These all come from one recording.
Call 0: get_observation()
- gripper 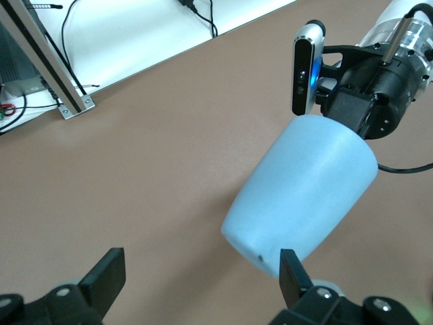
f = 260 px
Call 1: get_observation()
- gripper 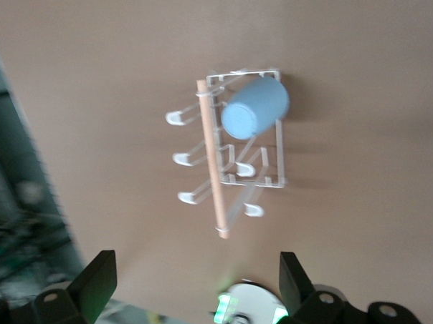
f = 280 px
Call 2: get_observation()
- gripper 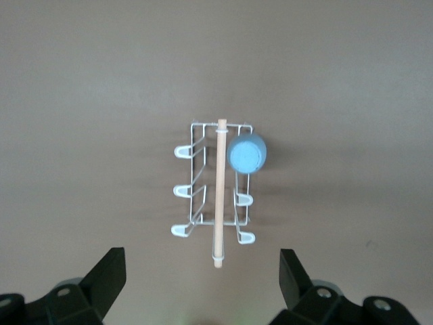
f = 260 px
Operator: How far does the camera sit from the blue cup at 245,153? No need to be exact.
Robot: about 427 mm
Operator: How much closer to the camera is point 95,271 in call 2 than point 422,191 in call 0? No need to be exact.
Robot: 643 mm
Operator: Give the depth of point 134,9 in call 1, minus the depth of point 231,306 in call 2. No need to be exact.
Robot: -125 mm
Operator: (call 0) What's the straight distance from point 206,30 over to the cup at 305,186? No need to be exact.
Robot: about 747 mm
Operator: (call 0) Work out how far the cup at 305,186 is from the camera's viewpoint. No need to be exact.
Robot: about 200 mm
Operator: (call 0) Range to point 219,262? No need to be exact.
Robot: about 616 mm
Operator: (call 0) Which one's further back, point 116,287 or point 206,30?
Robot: point 206,30
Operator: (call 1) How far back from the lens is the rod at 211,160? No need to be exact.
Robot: about 397 mm
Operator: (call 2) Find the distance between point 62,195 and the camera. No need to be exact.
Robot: about 614 mm
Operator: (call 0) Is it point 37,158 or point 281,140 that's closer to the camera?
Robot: point 281,140
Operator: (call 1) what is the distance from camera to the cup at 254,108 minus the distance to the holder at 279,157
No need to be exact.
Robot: about -182 mm
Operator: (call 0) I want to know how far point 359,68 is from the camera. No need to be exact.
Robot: about 254 mm
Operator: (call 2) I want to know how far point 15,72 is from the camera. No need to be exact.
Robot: about 565 mm
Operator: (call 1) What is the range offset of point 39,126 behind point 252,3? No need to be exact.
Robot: about 336 mm
